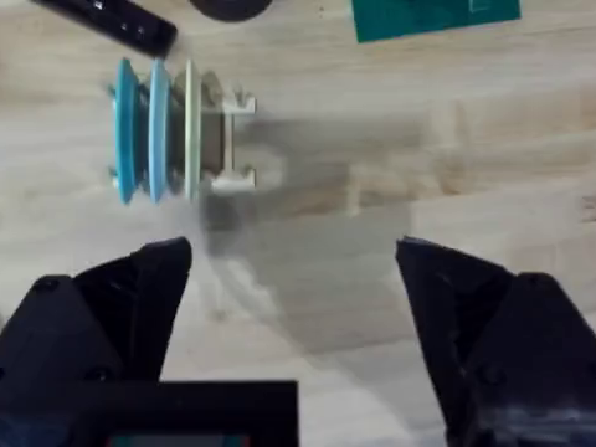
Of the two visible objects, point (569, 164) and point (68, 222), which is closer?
point (68, 222)

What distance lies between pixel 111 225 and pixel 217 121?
5.48 inches

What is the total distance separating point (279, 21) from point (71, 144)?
22.5 cm

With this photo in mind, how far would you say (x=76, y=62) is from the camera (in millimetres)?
411

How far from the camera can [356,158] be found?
0.435 meters

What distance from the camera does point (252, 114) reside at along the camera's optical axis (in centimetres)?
42.5

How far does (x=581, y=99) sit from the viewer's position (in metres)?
0.450

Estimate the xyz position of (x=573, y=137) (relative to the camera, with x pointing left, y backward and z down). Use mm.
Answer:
(-271, -451, -85)

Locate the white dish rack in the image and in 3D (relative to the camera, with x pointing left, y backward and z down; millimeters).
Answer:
[231,140], at (62, -422, -77)

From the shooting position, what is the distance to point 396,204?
441 mm

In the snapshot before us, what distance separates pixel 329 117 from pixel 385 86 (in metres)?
0.062

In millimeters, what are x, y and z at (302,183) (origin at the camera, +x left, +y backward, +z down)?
(-4, -433, -39)

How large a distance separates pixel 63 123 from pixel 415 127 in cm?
32.9

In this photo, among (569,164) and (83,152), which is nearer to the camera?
(83,152)

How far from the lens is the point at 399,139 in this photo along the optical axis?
43.8 centimetres

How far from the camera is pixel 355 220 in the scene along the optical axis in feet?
1.438

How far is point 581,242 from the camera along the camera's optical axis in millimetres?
457
